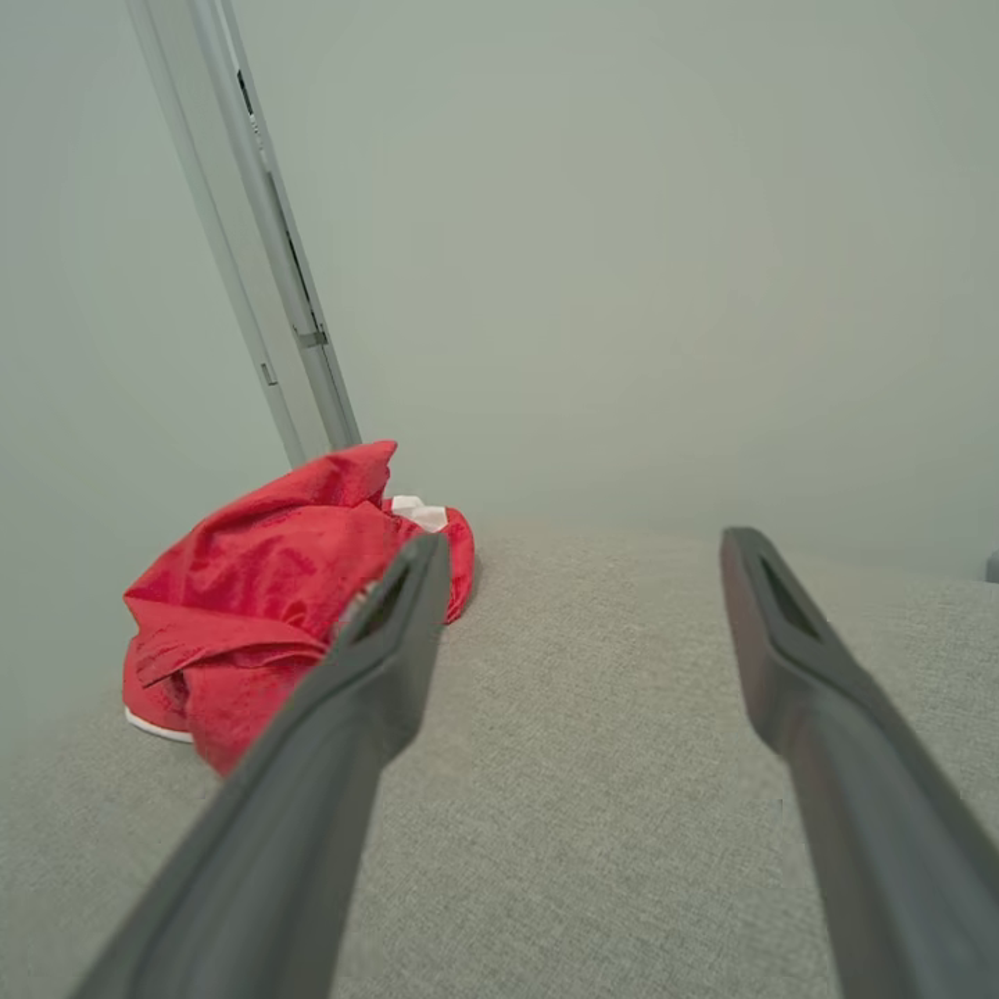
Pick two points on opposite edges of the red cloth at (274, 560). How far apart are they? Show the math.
Physical size ≈ 21.9 cm
Edges: (146, 721), (368, 444)
Size in the image = √((368 - 146)² + (721 - 444)²) = 355 px
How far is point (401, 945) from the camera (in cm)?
24.4
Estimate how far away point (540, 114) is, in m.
0.75
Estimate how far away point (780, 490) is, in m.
0.76
